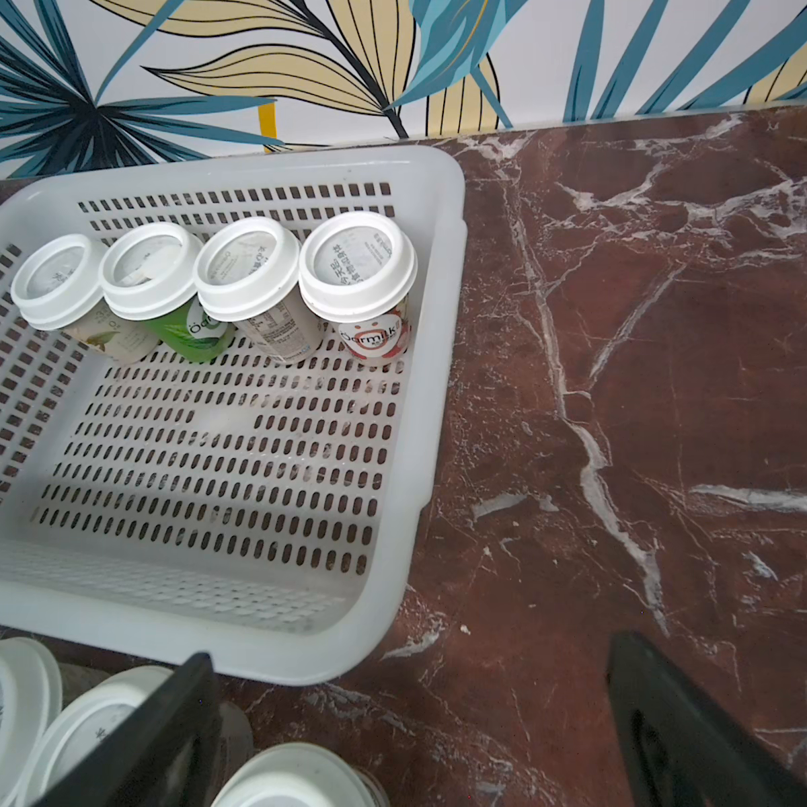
How far forward of the tool tip is the yogurt cup near [59, 300], along the tool axis? No need to be exact. Answer: Projected onto the approach axis, the distance from the fingertips to the yogurt cup near [59, 300] comes to 24 centimetres.
which direction should the robot hand go, and how much, to face the yogurt cup near [59, 300] straight on
No need to be exact. Answer: Pointing the fingers straight at the yogurt cup near [59, 300] calls for a shift of 24 centimetres left and 0 centimetres up.
Where's the pale grey-white perforated plastic basket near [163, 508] relative to the claw, left or right? Answer: For alignment with the pale grey-white perforated plastic basket, the direction of travel is left.
Still short of the pale grey-white perforated plastic basket after the jaws advance 39 centimetres straight ahead? Answer: No.
